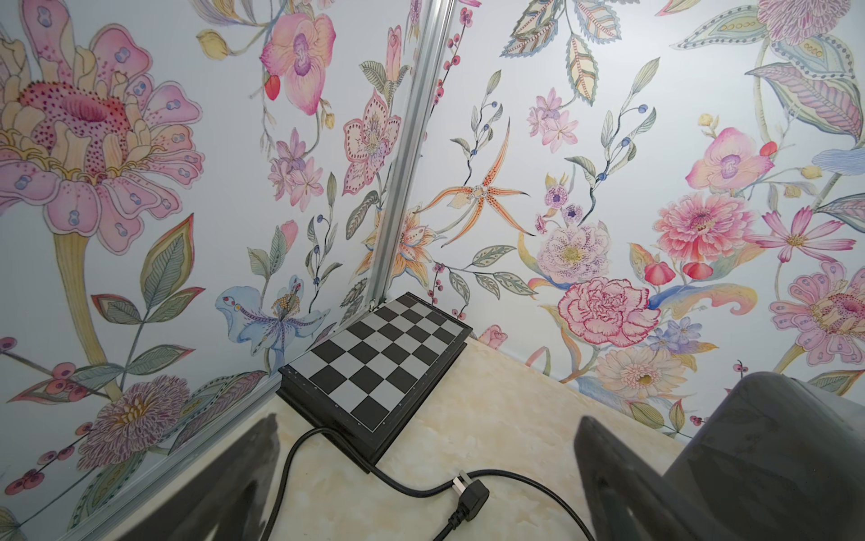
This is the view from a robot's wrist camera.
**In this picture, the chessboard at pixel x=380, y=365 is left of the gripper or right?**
left

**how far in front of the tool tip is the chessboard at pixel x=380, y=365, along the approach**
26.5 cm

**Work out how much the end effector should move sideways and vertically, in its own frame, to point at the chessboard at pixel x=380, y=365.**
left by 6.9 cm and down by 23.1 cm

